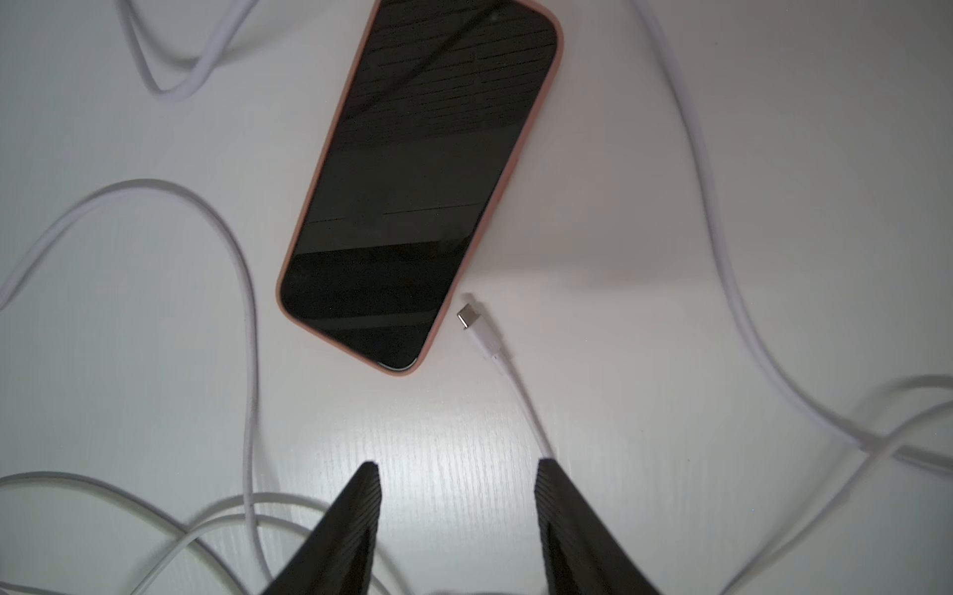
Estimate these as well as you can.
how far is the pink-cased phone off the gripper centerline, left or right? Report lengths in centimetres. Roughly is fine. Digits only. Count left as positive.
2
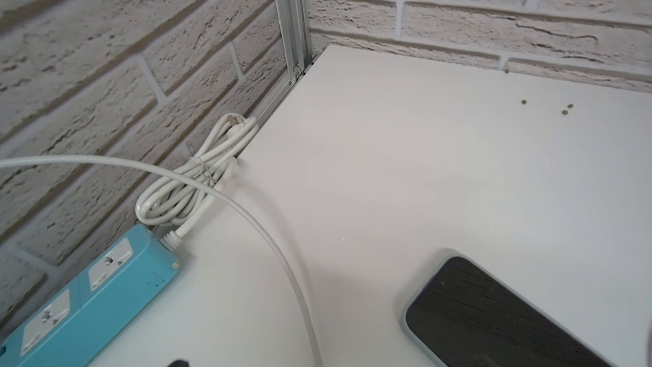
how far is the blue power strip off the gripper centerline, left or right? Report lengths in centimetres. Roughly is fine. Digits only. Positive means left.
18
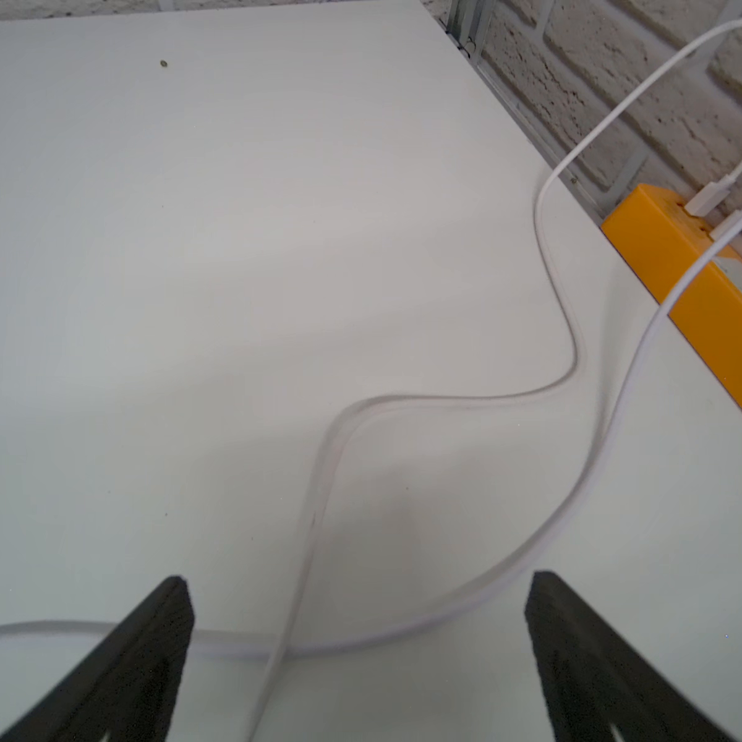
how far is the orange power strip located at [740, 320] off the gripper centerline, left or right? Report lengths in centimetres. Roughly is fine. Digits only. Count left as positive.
-19
